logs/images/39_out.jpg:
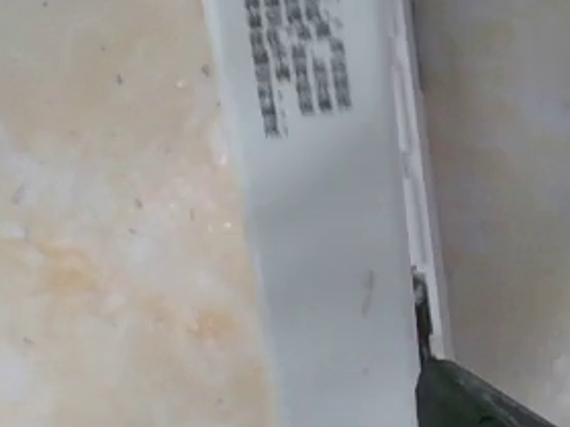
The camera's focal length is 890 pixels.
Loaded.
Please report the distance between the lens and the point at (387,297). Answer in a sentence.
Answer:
Looking through the camera, the point at (387,297) is about 16 centimeters away.
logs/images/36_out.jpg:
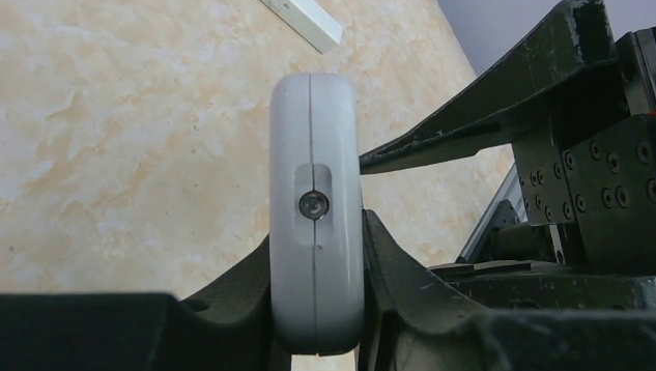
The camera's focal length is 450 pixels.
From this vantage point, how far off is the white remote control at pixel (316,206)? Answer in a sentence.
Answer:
Along the camera's viewing axis, the white remote control at pixel (316,206) is 8 centimeters out.
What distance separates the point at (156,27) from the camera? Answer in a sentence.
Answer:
The point at (156,27) appears at a camera distance of 34 centimeters.
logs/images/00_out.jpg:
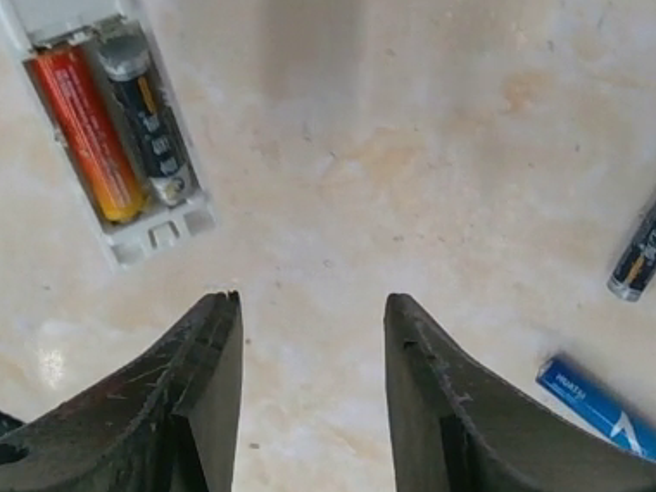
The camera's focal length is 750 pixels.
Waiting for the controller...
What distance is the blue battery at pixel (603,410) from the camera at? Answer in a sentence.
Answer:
The range from the camera to the blue battery at pixel (603,410) is 23 centimeters.
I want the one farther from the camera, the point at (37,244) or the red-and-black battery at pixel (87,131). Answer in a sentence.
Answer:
For the point at (37,244) versus the red-and-black battery at pixel (87,131), the deeper object is the point at (37,244).
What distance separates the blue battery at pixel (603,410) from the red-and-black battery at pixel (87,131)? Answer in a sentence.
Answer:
The straight-line distance between the blue battery at pixel (603,410) and the red-and-black battery at pixel (87,131) is 17 centimeters.
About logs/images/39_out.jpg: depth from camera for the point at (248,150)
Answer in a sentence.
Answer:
Measured from the camera, the point at (248,150) is 15 centimeters away.
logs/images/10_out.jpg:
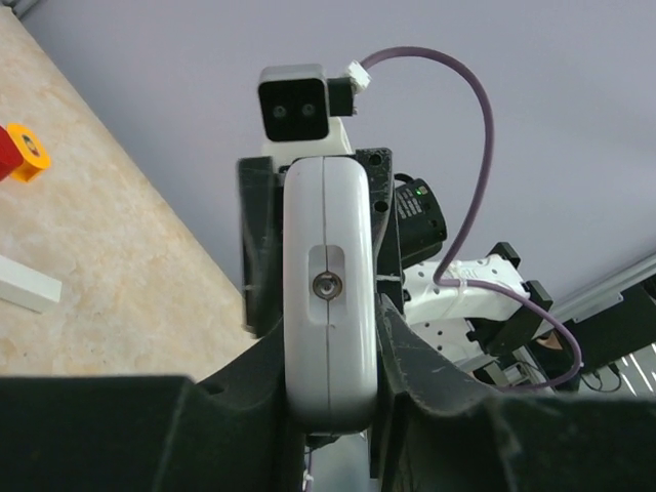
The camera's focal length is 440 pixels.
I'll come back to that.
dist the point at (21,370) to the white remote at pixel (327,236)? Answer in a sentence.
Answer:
The point at (21,370) and the white remote at pixel (327,236) are 44 centimeters apart.
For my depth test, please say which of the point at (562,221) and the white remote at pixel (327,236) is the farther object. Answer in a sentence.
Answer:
From the camera's viewpoint, the farther of the point at (562,221) and the white remote at pixel (327,236) is the point at (562,221).
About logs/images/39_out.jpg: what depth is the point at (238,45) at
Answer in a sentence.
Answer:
The range from the camera to the point at (238,45) is 14 centimeters.
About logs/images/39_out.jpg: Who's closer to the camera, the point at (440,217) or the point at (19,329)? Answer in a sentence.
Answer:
Comparing how far the point at (440,217) and the point at (19,329) are from the camera, the nearer is the point at (440,217).
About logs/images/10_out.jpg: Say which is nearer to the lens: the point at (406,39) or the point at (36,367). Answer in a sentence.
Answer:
From the camera's viewpoint, the closer of the point at (406,39) and the point at (36,367) is the point at (36,367).
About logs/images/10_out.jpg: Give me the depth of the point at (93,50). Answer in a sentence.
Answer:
Measured from the camera, the point at (93,50) is 79 centimeters away.
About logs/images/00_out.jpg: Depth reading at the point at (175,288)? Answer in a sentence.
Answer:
Relative to the camera, the point at (175,288) sits at a depth of 30 centimeters.
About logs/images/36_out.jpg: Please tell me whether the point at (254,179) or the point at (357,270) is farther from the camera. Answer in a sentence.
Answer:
Between the point at (357,270) and the point at (254,179), the one that lies farther from the camera is the point at (254,179).
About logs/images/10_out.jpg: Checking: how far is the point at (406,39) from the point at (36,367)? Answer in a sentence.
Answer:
distance from the point at (406,39) to the point at (36,367) is roughly 70 centimeters
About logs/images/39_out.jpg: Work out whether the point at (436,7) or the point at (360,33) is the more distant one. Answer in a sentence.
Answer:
Looking at the point at (436,7) and the point at (360,33), the one further back is the point at (436,7).
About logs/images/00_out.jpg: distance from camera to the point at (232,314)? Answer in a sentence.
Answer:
The point at (232,314) is at a depth of 13 centimeters.
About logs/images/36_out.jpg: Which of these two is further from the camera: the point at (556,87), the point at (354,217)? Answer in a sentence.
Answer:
Of the pair the point at (556,87) and the point at (354,217), the one farther out is the point at (556,87).
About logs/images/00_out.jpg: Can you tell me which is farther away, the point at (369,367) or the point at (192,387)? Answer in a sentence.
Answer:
Seen from the camera, of the point at (369,367) and the point at (192,387) the further one is the point at (369,367).
